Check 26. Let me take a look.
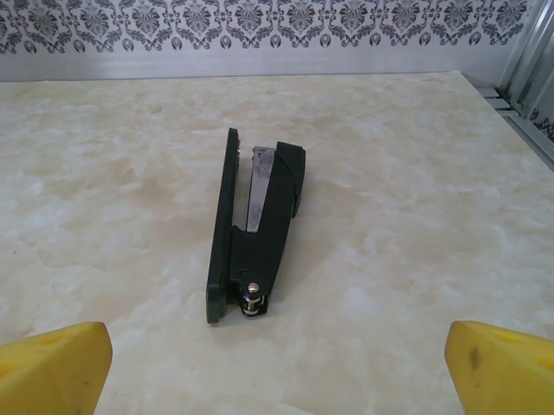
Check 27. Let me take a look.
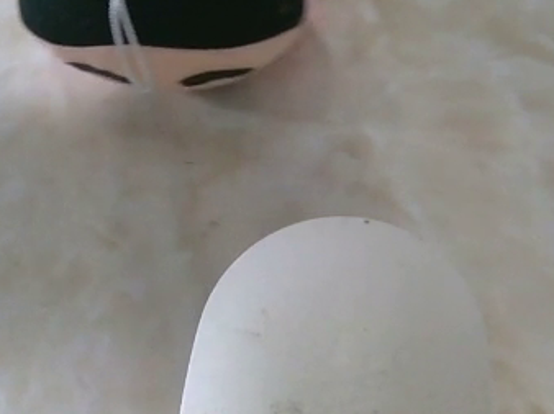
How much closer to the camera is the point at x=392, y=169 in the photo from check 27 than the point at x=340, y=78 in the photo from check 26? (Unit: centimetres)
15.1 centimetres.
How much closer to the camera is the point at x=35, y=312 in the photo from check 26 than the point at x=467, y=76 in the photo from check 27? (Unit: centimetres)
9.0 centimetres.
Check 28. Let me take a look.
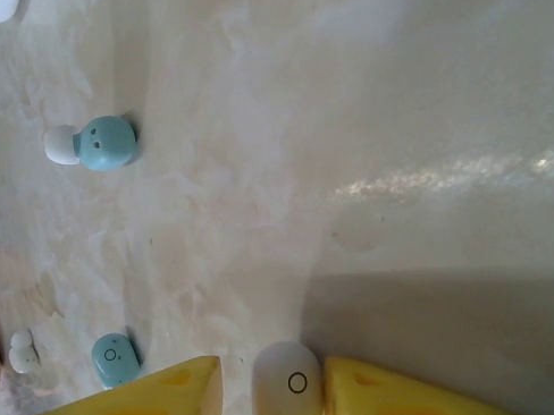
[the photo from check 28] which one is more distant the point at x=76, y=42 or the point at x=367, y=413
The point at x=76, y=42.
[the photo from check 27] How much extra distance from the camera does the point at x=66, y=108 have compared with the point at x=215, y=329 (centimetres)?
Roughly 22.5 centimetres.
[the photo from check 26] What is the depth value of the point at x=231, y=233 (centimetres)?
Roughly 20.1 centimetres.
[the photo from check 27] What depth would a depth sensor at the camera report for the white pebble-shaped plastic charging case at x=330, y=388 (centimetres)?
Roughly 7.9 centimetres.
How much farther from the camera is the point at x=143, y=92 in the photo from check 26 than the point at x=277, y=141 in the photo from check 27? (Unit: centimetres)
12.1 centimetres.
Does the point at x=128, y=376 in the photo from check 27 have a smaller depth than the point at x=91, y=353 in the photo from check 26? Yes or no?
No.
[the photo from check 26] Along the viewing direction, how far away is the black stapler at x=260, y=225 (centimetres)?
Roughly 21.1 centimetres.
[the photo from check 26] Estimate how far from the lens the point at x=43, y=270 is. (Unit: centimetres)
Roughly 22.3 centimetres.
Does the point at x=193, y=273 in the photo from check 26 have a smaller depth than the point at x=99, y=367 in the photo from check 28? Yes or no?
No.
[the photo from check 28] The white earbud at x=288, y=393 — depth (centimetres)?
Roughly 8.9 centimetres.
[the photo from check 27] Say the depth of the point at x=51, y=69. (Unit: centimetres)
Roughly 32.7 centimetres.
